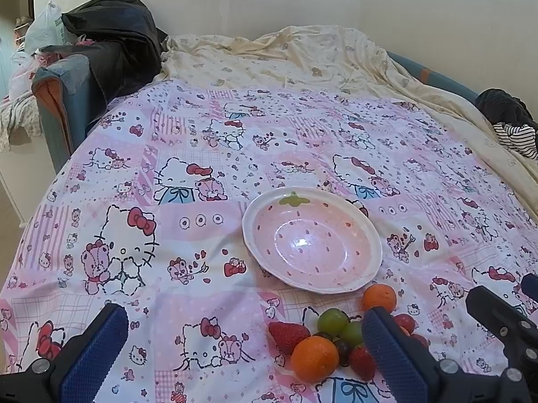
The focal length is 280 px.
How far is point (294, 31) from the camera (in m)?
1.21
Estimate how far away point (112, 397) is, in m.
0.19
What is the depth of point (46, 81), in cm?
35.6
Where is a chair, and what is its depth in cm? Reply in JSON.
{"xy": [99, 66], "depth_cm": 55.8}
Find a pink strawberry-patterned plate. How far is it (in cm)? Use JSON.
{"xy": [370, 261], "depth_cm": 34.8}
